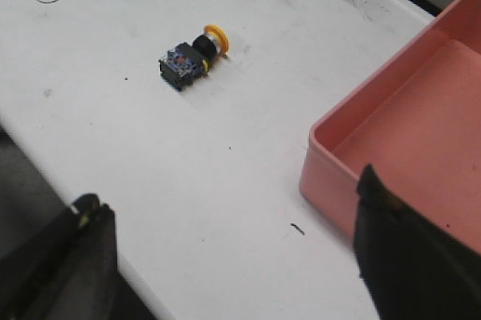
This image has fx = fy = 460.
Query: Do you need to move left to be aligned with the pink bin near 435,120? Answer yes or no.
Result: No.
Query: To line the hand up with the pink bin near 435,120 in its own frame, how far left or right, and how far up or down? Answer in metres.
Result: Right by 0.221 m, down by 0.124 m.
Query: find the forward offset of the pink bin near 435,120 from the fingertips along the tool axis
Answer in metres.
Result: Roughly 0.357 m.
